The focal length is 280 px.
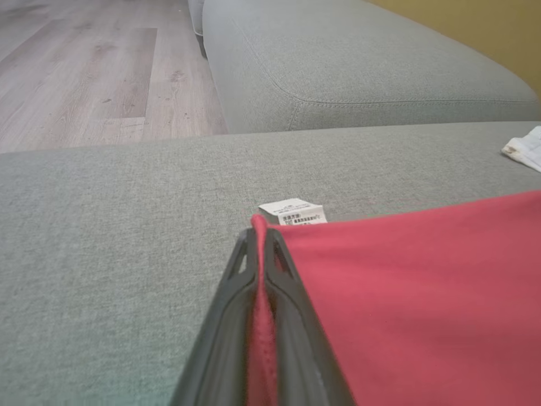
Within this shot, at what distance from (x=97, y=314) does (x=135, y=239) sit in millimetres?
44

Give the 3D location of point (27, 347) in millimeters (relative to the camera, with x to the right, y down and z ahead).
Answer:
(-100, 59, 103)

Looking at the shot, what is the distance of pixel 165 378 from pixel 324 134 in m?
0.227

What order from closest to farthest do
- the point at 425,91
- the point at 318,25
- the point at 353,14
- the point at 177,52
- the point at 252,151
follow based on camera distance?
the point at 252,151 < the point at 425,91 < the point at 318,25 < the point at 353,14 < the point at 177,52

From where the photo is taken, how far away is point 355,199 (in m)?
0.182

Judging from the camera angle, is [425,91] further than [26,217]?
Yes

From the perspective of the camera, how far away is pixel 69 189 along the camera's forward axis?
177 mm

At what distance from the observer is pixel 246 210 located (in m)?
0.168

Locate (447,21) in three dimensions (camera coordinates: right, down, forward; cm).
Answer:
(47.8, -49.2, 75.8)

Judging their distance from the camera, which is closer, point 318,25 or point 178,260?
point 178,260

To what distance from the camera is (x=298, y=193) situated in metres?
0.183

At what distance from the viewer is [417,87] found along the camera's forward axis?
0.440 meters

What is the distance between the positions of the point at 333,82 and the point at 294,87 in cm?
5.7

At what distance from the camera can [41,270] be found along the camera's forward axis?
129 mm

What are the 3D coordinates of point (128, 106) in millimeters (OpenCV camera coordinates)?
(-520, -356, 997)

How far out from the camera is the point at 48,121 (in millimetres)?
878

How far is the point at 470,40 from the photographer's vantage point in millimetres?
700

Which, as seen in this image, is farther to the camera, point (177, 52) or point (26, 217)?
point (177, 52)

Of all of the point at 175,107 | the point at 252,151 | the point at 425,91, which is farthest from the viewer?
the point at 175,107

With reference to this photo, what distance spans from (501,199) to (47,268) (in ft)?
0.899

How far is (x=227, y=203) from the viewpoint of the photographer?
0.566 feet

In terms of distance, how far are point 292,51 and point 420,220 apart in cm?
42.3

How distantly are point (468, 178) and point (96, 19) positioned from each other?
239.8cm
